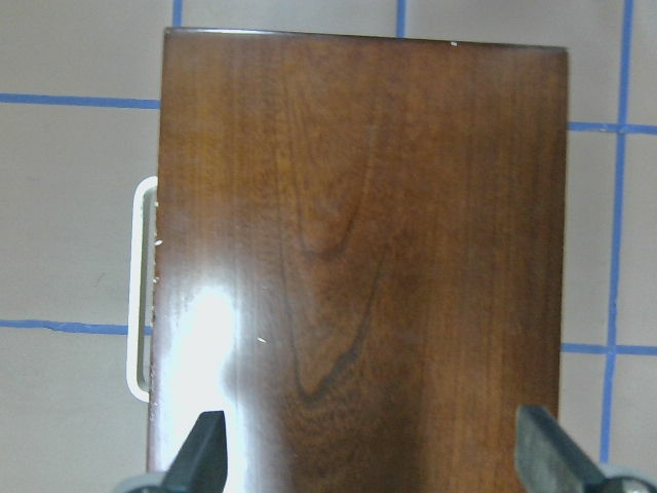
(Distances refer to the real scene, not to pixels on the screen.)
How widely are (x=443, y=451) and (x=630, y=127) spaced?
42.4 centimetres

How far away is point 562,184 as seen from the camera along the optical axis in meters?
0.30

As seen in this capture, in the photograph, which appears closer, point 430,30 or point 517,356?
point 517,356

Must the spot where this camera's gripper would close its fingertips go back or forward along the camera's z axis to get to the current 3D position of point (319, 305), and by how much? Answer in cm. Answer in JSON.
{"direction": "forward", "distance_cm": 13.9}

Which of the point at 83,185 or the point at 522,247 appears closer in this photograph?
the point at 522,247

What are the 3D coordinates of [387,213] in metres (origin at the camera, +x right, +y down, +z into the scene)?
(0.035, -0.022, 0.300)

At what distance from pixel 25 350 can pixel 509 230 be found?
1.656ft

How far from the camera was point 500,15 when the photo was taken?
1.685ft

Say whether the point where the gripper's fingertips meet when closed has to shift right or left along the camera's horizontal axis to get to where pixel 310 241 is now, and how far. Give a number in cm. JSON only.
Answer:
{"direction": "left", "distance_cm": 2.5}

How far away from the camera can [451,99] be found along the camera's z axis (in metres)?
0.30

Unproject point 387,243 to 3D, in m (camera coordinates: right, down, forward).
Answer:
(0.035, -0.003, 0.300)

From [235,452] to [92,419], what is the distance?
0.970 feet

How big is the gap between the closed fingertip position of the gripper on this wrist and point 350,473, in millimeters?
164

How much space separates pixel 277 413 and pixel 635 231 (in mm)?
444

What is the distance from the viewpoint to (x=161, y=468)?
11.69 inches

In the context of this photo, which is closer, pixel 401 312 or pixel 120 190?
pixel 401 312

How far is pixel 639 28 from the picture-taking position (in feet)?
1.69

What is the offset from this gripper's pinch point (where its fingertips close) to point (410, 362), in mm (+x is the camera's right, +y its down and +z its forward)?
(37, 14, 140)

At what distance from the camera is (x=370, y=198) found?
0.30m

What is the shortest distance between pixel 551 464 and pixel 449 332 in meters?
0.18

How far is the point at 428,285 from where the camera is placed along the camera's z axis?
0.986 feet

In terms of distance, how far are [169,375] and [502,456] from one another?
0.709ft

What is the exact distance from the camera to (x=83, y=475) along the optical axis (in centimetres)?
51.2

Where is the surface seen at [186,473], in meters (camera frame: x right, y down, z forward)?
(-0.034, 0.053, 0.112)

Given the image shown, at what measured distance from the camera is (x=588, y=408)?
1.696 feet
